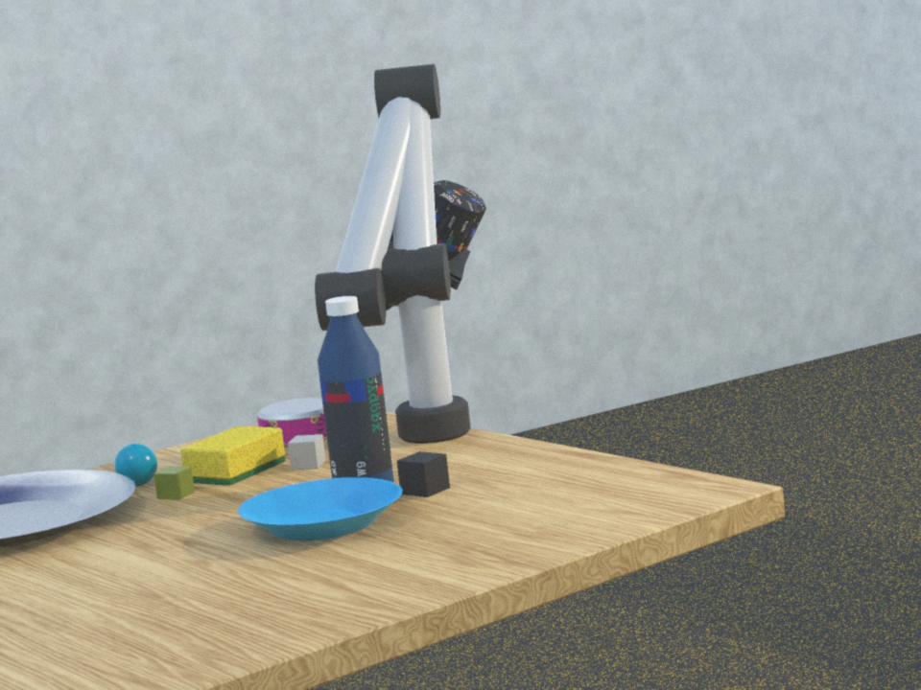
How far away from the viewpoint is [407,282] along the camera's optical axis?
7.247 feet

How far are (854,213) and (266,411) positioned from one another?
386.4cm

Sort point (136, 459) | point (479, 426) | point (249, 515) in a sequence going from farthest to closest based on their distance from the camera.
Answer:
point (479, 426), point (136, 459), point (249, 515)

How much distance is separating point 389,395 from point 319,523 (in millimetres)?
3364

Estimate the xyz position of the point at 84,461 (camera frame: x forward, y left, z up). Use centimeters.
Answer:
(488.1, 85.0, -26.4)

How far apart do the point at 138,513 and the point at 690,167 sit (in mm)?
3713

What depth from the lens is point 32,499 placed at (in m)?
2.17

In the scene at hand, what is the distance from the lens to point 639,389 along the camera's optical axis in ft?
18.47

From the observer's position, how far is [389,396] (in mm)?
5257

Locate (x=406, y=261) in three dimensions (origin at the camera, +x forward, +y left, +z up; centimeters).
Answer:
(221.2, 5.6, 8.6)

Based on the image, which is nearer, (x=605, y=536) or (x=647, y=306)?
(x=605, y=536)

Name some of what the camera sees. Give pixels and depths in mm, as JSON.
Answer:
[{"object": "sponge", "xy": [234, 454], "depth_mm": 2156}, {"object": "bottle", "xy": [353, 397], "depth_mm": 2055}]

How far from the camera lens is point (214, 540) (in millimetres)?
1962

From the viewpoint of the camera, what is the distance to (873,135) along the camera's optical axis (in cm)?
592.7

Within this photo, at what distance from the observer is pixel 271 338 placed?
5.08m

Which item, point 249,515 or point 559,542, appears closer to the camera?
point 559,542

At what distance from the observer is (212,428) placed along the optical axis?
503.1cm

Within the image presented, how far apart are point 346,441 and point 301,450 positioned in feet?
0.42
